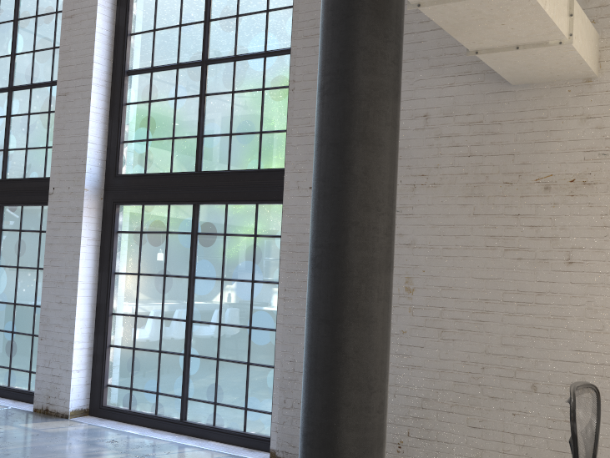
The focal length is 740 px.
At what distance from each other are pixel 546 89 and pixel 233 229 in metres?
3.15

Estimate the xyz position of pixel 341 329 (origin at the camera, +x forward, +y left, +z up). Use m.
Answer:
(4.30, -0.21, -0.58)

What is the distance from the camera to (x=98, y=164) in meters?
7.79

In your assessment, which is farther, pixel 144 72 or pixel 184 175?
pixel 144 72

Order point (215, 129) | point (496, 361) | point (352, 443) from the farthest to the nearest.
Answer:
point (215, 129), point (496, 361), point (352, 443)

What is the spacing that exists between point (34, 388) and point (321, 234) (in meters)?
5.28

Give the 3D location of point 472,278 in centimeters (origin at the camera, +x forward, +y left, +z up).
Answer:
(536, -122, -36)

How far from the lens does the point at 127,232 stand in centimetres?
771

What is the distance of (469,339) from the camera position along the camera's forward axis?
17.5 feet

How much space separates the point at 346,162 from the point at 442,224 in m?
1.44

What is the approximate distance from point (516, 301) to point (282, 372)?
2.07m

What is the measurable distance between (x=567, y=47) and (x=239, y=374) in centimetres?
406

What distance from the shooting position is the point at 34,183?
849 cm

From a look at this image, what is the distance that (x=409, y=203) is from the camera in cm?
567

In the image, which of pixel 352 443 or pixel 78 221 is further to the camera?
pixel 78 221

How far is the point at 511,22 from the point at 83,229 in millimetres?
5104

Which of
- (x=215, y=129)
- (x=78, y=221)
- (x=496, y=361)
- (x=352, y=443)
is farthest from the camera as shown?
(x=78, y=221)

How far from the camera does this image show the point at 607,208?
4.89m

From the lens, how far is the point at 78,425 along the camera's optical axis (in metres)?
7.25

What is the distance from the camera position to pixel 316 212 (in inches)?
176

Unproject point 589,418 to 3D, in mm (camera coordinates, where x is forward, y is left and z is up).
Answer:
(3754, -1455, -969)

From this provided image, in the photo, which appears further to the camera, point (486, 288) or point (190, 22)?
point (190, 22)

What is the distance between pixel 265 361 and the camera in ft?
21.9
